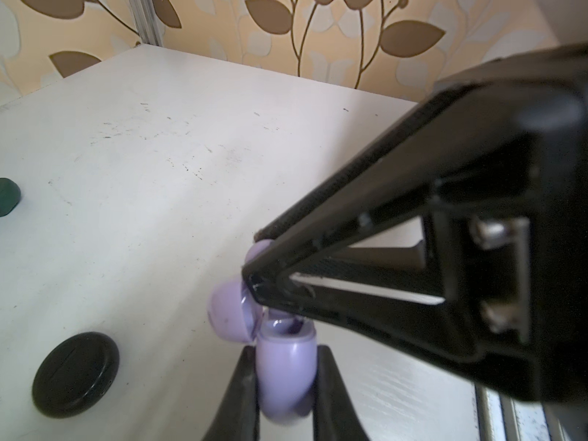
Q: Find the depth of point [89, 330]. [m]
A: The depth is 0.196 metres.
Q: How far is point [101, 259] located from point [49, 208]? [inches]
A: They're about 4.2 inches apart.
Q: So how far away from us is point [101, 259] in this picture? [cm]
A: About 23.5 centimetres from the camera.
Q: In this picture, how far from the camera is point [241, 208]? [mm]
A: Looks like 287 millimetres.
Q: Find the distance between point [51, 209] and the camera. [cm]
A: About 26.8 centimetres.
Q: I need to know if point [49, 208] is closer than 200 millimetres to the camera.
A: no
